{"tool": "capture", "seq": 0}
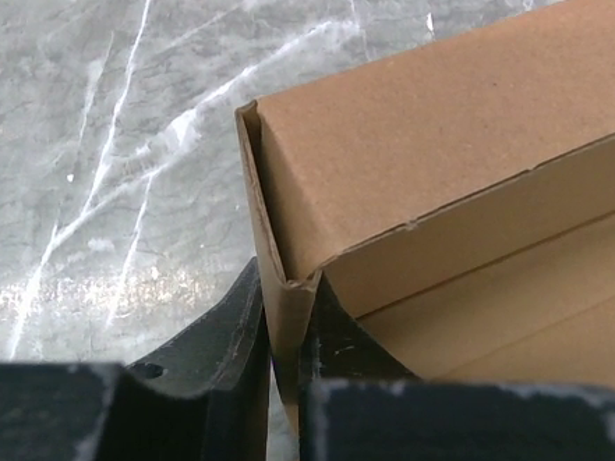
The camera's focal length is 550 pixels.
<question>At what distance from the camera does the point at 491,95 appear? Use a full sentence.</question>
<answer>The estimated depth of the point at 491,95 from the camera is 4.4 inches.</answer>
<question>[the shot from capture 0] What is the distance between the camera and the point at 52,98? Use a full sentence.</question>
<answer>The depth of the point at 52,98 is 8.5 inches.</answer>
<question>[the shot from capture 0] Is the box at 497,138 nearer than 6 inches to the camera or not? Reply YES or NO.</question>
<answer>YES.</answer>
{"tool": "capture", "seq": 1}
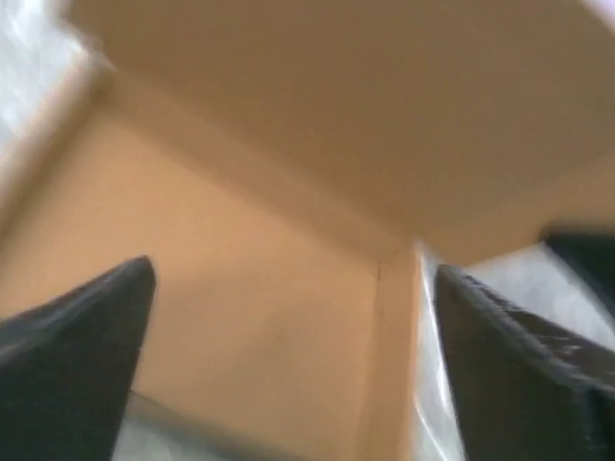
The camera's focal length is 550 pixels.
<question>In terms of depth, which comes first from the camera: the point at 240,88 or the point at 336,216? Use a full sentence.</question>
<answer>Of the point at 240,88 and the point at 336,216, the camera is closer to the point at 240,88.</answer>
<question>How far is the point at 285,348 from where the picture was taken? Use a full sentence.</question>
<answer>The point at 285,348 appears at a camera distance of 10.9 inches.</answer>
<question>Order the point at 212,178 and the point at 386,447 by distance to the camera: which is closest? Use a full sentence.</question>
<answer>Weighing the point at 212,178 against the point at 386,447 for camera distance, the nearer is the point at 386,447.</answer>
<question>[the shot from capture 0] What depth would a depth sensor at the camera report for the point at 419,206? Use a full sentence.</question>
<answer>The camera sees the point at 419,206 at a depth of 3.9 inches.</answer>
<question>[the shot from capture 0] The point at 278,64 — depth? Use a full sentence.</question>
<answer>Judging by eye, the point at 278,64 is 9.1 inches from the camera.</answer>
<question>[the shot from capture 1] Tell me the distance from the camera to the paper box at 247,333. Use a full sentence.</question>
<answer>The distance between the camera and the paper box at 247,333 comes out to 10.7 inches.</answer>
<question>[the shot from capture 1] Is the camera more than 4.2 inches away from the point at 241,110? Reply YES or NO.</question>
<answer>YES.</answer>
